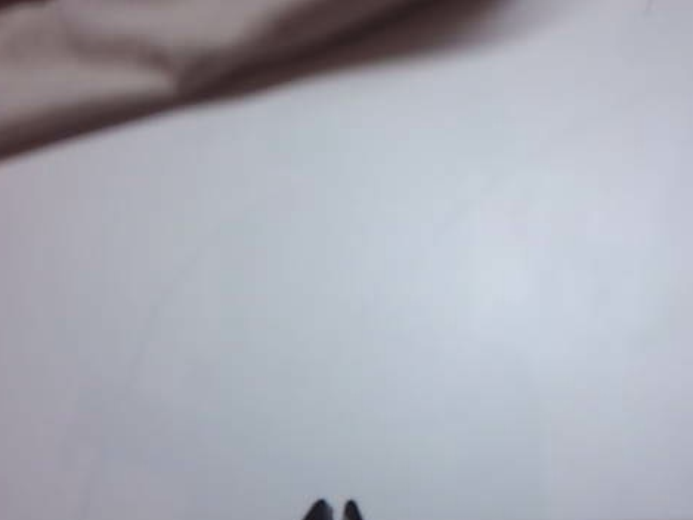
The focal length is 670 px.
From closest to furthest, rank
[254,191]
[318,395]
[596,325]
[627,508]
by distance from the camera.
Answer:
1. [627,508]
2. [596,325]
3. [318,395]
4. [254,191]

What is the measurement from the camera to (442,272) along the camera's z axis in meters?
0.18

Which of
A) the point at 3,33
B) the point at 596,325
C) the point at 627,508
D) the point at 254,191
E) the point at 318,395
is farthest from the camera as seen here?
the point at 3,33

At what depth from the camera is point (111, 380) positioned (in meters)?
0.22

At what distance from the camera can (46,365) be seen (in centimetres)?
23.8

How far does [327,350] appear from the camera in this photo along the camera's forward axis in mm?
188

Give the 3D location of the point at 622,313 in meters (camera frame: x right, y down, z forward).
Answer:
(0.065, 0.013, 0.155)

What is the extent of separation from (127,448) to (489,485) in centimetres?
10.9

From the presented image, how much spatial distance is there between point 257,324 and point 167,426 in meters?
0.04

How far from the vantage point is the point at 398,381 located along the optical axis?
0.567ft

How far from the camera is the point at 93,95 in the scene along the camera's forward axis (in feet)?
1.02

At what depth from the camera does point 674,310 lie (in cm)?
15.0

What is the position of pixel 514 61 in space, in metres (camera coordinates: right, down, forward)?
(0.055, -0.065, 0.217)

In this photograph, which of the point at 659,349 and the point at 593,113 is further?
the point at 593,113

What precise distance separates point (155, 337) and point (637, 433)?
148mm

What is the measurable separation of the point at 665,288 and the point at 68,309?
19.9 cm

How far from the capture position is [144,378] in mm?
214

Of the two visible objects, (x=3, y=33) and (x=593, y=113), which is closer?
(x=593, y=113)

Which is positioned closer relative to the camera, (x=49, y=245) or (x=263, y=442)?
(x=263, y=442)

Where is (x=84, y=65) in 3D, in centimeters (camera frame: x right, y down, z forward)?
(-12.5, -9.3, 33.4)

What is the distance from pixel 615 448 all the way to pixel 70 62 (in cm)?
31.2

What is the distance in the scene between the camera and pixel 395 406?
0.556 feet

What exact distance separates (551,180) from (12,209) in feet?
0.78
